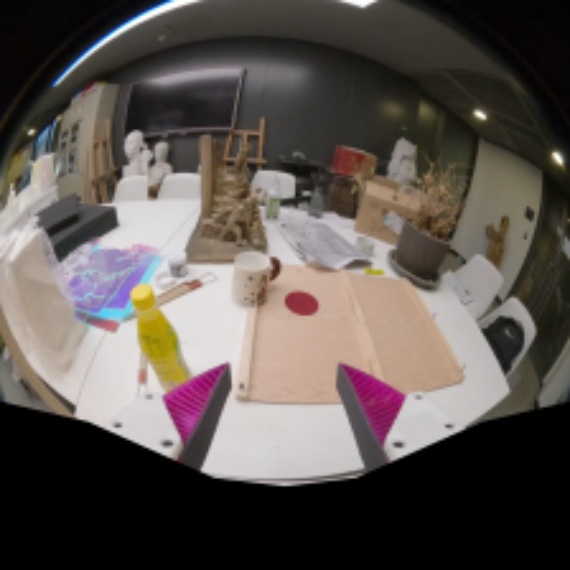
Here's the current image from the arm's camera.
closest between the point at column 166, row 192 and the white table near column 268, row 438:
the white table near column 268, row 438
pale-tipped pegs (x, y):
not in frame
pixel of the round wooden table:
not visible
the point at column 120, row 227 to the yellow bottle near column 159, row 339 straight line:
91.1cm
the colourful sheet camera depth:
46.8cm
